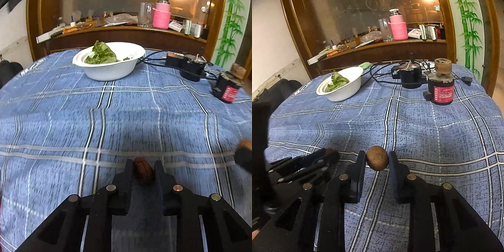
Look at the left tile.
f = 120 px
How much distance separates the camera from the dark fruit seen at (143, 172), in inches?
Answer:
4.4 inches.
Length of the dark fruit seen at (143, 172) (longest side), in inches?
Answer:
1.1 inches.
